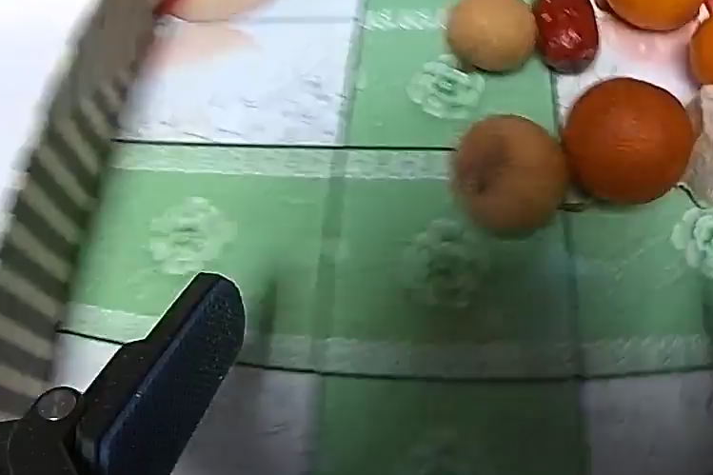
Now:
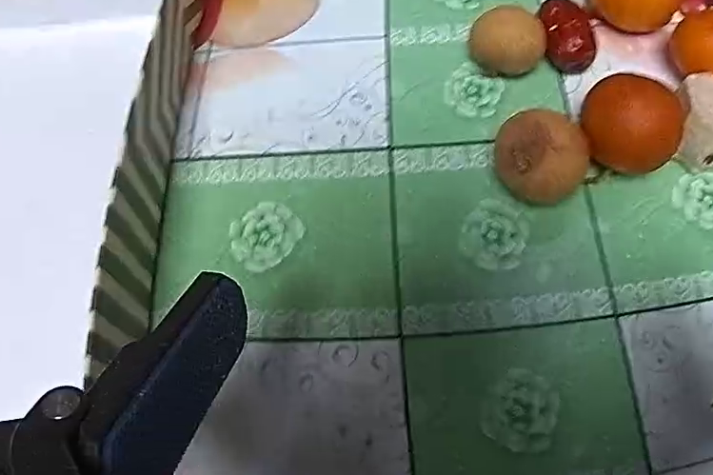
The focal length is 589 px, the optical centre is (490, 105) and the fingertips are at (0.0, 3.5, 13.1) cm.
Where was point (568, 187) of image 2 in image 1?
[540, 213]
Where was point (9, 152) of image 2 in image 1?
out of view
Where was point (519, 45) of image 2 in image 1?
[503, 36]
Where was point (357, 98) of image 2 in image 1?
[314, 87]
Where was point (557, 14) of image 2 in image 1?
[552, 3]
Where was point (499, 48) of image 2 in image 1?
[478, 38]
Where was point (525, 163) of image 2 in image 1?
[479, 180]
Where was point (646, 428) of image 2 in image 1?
out of view
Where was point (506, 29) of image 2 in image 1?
[489, 16]
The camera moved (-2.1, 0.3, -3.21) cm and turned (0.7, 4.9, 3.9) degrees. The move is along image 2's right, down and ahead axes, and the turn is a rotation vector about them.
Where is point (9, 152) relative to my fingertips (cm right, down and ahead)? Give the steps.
Same point in image 1: out of view, so can't triangulate
Depth by eye ≈ 15.8 cm
Right of the camera ≈ -17.2 cm
Down from the camera ≈ 1.7 cm
From the fingertips = (right, down, depth) - fingertips = (-17.2, 1.7, 15.8) - (0.0, 3.5, 13.1) = (-17.2, -1.8, 2.7) cm
Is that point where the fingertips would close? no
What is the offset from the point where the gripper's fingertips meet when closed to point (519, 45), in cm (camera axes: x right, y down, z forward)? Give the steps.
Same point in image 1: (503, 36)
Lens distortion: small
With the camera's turn undone = (503, 36) rotated by (-0.7, -4.9, -3.9) degrees = (448, 44)
Shift in x = 448 - 519 = -71 px
Pixels from centre = 448 - 490 = -42 px
Depth = (focal length * move right - pixels from centre * move ahead) / shift = (589 * (-2.1) - (-42) * (-3.21)) / (-71) = (-1236.9 - 134.82) / (-71) = -1371.72 / (-71) = 19.3 cm
Right of the camera = (x - centre x) * depth / focal length = (519 - 490) * 19.3 / 589 = 1.0 cm
Down from the camera = (y - centre y) * depth / focal length = (45 - 105) * 19.3 / 589 = -2.0 cm
From the fingertips = (right, down, depth) - fingertips = (1.0, -2.0, 19.3) - (0.0, 3.5, 13.1) = (1.0, -5.5, 6.2) cm
Is that point where the fingertips would close? no
